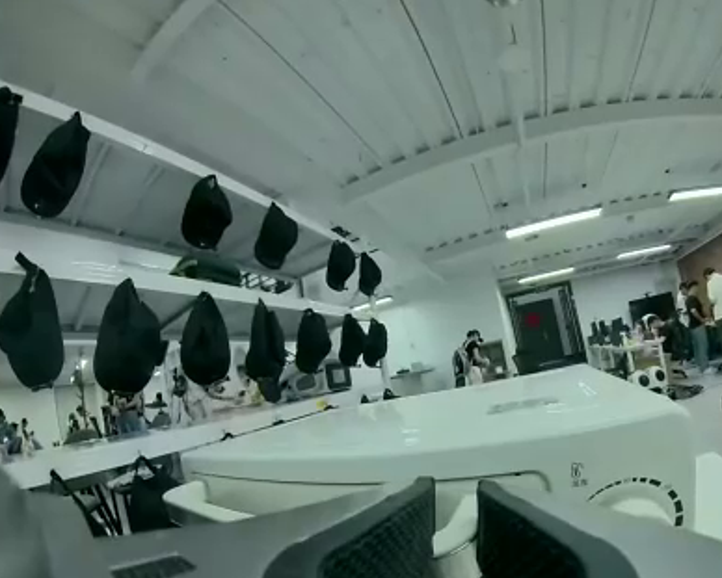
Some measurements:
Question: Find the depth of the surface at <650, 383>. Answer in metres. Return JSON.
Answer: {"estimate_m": 2.273}

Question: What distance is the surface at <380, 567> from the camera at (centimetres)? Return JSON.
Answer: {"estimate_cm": 5.6}

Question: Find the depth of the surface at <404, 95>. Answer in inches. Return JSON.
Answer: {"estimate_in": 72.9}

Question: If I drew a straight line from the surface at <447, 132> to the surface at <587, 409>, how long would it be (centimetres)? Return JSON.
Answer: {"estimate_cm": 254.1}

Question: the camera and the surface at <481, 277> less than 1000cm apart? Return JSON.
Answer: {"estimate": true}

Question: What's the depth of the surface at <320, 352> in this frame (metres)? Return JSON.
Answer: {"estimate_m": 1.163}

